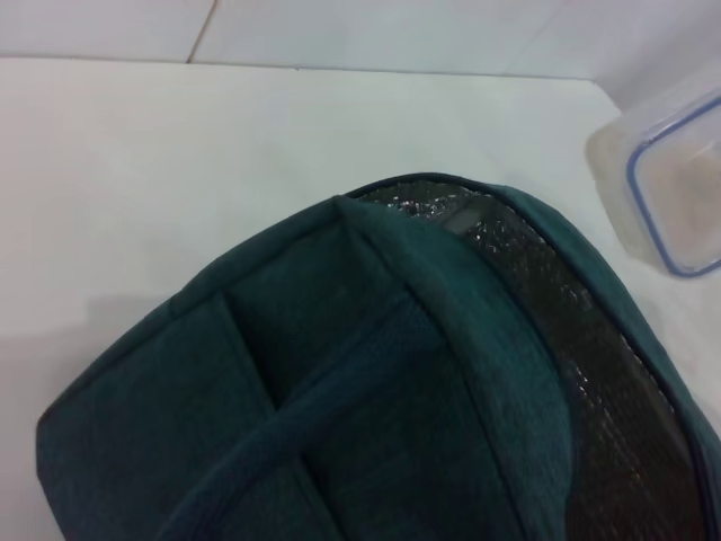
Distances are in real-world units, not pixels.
**Question:** Compute the norm of the vector from pixel (67,337) to pixel (77,74). Reply in plain English.
**Answer:** The 3D distance between pixel (67,337) and pixel (77,74) comes to 18.1 centimeters.

**Question:** Compute the norm of the vector from pixel (470,169) to pixel (555,25). Reply in plain English.
**Answer:** The 3D distance between pixel (470,169) and pixel (555,25) comes to 21.5 centimeters.

**Question:** Compute the norm of the vector from pixel (537,115) to pixel (185,191). Reply in plain English.
**Answer:** The 3D distance between pixel (537,115) and pixel (185,191) comes to 46.7 centimeters.

**Question:** camera to pixel (67,337) distance pls
Reply in plain English.
**Answer:** Measured from the camera, pixel (67,337) is 32.4 centimeters away.

**Question:** What's the depth of pixel (77,74) in this frame? Reply in plain English.
**Answer:** In this image, the depth of pixel (77,74) is roughly 41.9 centimeters.

